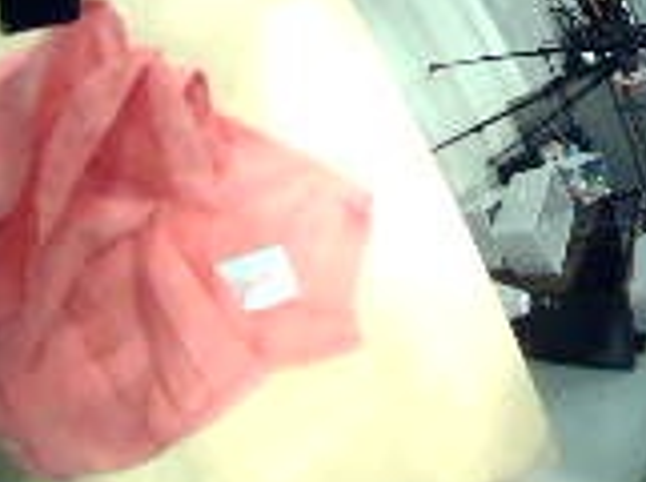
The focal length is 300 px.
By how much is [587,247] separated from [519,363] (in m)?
1.12

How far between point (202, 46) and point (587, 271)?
137.7cm

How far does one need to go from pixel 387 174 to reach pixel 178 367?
0.24m

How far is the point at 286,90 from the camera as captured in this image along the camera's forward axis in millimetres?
252

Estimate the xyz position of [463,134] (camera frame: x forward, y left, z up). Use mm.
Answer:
(1038, -545, 407)

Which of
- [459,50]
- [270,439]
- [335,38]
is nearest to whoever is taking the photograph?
[270,439]

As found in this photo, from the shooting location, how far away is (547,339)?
3.536ft

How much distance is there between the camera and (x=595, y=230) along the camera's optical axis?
1.03 meters

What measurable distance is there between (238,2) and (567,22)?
4647 mm

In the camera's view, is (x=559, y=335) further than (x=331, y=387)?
Yes

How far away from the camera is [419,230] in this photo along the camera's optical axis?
0.30 meters

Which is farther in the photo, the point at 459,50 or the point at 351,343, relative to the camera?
the point at 459,50

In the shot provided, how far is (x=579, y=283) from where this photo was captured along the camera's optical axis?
0.91 meters

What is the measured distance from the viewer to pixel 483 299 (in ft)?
1.12

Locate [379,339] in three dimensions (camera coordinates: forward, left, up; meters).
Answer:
(0.278, -0.050, -0.093)

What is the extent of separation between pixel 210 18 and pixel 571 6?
5202 mm

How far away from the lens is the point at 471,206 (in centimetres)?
123.7

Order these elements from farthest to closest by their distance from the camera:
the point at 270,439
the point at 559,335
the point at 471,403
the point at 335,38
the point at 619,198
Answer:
the point at 619,198
the point at 559,335
the point at 471,403
the point at 335,38
the point at 270,439

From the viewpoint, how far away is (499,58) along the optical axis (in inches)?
40.64

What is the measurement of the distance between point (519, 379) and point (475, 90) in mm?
1701

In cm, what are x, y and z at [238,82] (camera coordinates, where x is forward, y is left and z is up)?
(23.5, 7.7, 13.2)

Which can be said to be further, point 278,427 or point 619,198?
point 619,198

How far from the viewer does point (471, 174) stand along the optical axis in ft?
4.67
